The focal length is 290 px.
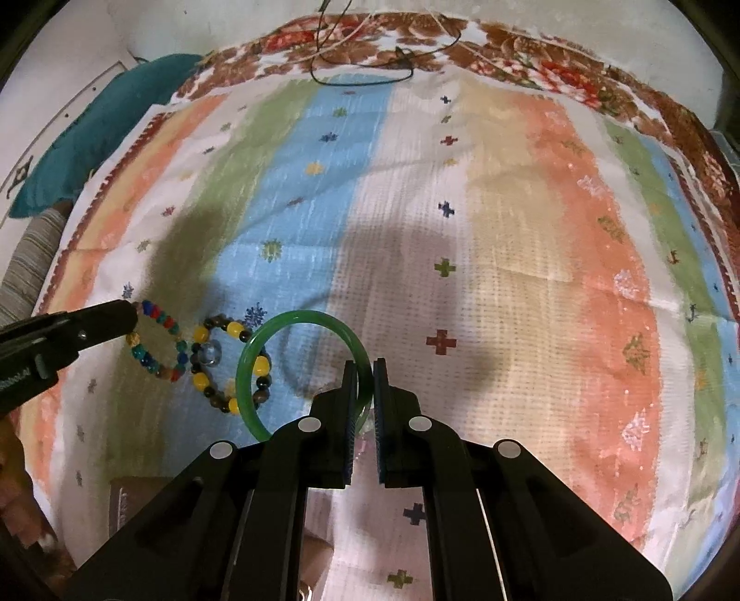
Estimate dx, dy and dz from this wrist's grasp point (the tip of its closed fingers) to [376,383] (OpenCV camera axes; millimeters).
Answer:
(2, -7, -28)

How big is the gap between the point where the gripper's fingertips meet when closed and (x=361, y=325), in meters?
0.069

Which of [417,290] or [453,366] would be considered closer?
[453,366]

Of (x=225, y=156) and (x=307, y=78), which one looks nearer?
(x=225, y=156)

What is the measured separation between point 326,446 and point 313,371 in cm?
11.9

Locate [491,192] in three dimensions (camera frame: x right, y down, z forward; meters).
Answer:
(0.114, -0.102, 0.234)

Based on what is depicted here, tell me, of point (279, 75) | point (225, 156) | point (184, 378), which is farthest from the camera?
point (279, 75)

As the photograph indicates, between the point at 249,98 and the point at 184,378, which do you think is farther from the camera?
the point at 249,98

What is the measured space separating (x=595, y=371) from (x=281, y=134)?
41.8 centimetres

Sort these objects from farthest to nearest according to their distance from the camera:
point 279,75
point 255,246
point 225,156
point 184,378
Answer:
point 279,75, point 225,156, point 255,246, point 184,378

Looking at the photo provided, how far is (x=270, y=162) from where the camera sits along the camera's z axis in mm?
286

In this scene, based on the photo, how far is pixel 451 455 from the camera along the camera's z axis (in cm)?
6.5

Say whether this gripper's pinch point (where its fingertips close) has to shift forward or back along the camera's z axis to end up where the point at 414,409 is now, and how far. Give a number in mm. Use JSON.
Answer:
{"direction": "back", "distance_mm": 40}

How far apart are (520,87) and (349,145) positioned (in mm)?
369

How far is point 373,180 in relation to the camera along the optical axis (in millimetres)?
246

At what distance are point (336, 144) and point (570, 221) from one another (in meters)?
0.263

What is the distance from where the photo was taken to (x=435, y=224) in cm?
22.1

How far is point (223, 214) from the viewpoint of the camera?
0.259 m

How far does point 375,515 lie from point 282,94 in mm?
557

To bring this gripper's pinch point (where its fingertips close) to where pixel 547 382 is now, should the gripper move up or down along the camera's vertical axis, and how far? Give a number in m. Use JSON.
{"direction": "down", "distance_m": 0.019}

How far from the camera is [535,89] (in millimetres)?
344

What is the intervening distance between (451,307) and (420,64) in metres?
0.489

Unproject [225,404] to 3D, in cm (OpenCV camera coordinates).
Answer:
(-10.5, 7.5, 17.9)

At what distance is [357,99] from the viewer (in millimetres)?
332

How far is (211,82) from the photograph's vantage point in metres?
0.460

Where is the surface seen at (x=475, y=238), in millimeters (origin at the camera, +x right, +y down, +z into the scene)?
(85, -51, 214)

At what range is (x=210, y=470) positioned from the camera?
54mm
